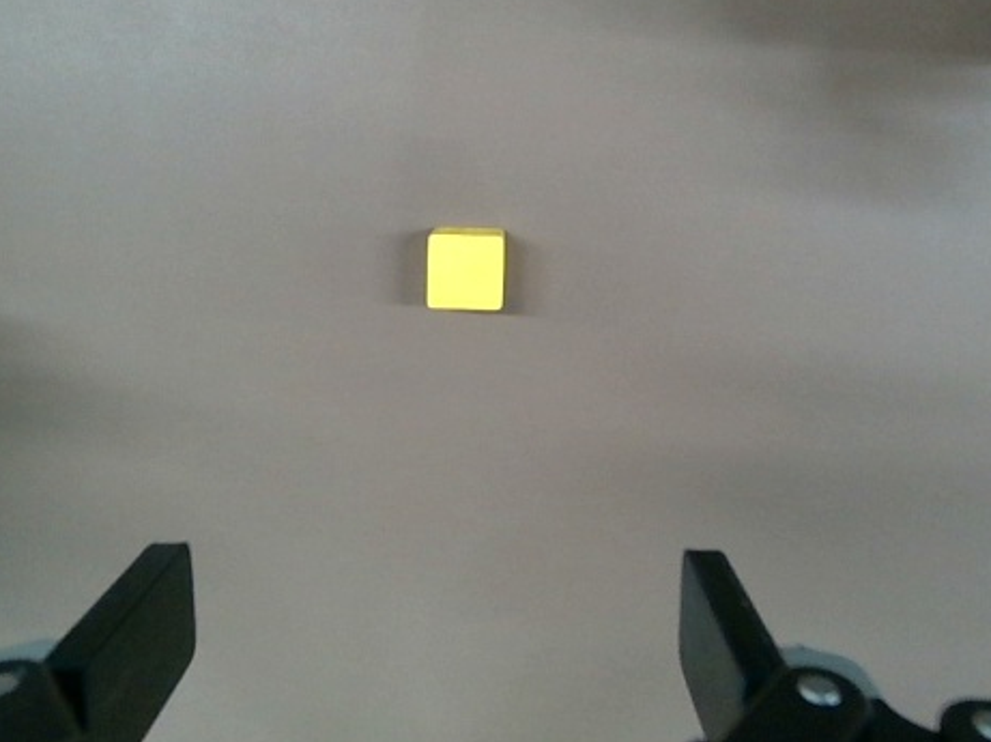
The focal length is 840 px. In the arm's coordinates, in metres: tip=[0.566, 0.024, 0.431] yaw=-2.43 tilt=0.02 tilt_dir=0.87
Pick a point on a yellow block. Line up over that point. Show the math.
Yellow block: pixel (463, 259)
Going straight down, the gripper lands at: (491, 289)
Error right in the picture ≈ -0.018 m
Error up in the picture ≈ 0.021 m
Picture right, in the arm's axes = (cos(yaw), sin(yaw)) = (cos(-2.43), sin(-2.43)) = (-0.757, -0.653)
Picture up, in the arm's axes = (-sin(yaw), cos(yaw)) = (0.653, -0.757)
Move = error right * picture right + error up * picture up = -0.018 * (-0.757, -0.653) + 0.021 * (0.653, -0.757) = (0.027, -0.004) m
Goal = tip + move = (0.566, 0.024) + (0.027, -0.004) = (0.593, 0.020) m
Length of the move = sqrt(0.027^2 + (-0.004)^2) = 0.027 m
Lined up before the move (within 0.02 m)? 0.027 >= 0.02, so no
